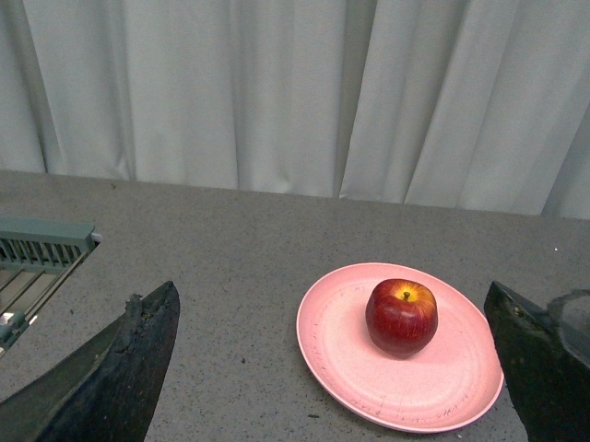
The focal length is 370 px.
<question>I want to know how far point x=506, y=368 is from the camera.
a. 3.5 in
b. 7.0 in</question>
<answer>a</answer>
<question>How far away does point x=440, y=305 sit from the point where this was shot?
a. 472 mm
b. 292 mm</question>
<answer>a</answer>
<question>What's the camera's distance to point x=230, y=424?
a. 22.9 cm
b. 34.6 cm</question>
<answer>b</answer>
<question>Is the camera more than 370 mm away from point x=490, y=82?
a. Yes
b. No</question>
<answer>a</answer>
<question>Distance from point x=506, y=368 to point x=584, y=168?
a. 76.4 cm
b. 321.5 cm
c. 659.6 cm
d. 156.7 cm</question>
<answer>a</answer>
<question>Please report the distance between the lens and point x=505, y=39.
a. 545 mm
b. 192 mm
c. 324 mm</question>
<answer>a</answer>
